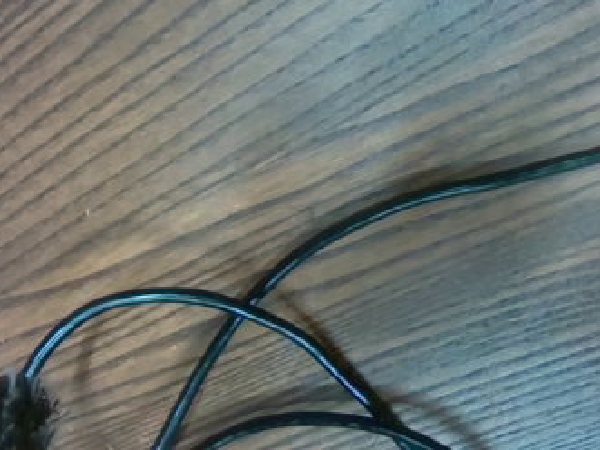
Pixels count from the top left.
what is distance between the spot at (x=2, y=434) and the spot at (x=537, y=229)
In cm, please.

15.1 centimetres

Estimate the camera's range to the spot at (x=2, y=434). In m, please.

0.086 metres

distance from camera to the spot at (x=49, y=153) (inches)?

8.3 inches

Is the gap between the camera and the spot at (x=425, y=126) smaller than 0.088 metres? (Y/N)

N

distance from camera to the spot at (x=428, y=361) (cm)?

19.5 centimetres

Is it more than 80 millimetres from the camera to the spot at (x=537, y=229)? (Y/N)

Y

